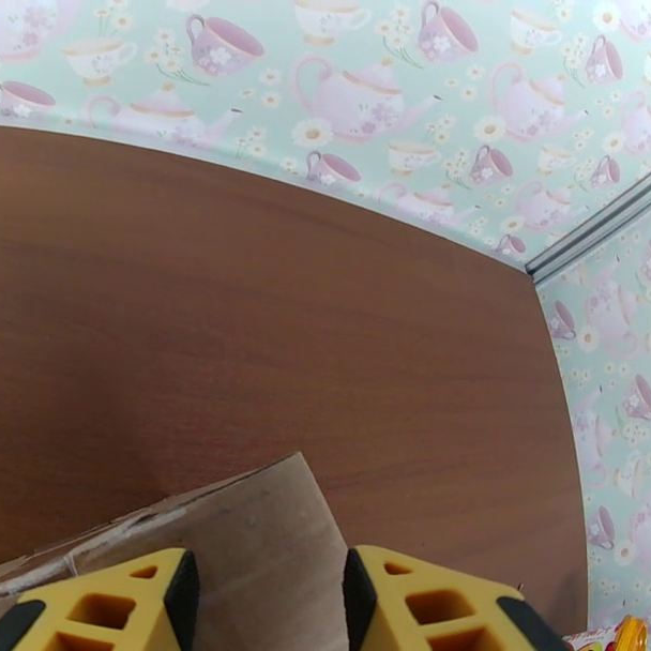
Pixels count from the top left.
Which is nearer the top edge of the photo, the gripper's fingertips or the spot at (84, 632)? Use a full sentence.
The gripper's fingertips are closer to the top edge than the spot at (84, 632).

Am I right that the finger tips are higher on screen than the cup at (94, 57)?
No.

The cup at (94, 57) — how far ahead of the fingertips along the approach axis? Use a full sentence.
For the fingertips to be even with the cup at (94, 57), the arm must advance 31.1 cm.

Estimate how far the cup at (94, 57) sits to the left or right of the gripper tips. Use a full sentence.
The arm's lateral step to align the jaws with the cup at (94, 57) is 14.8 cm left.

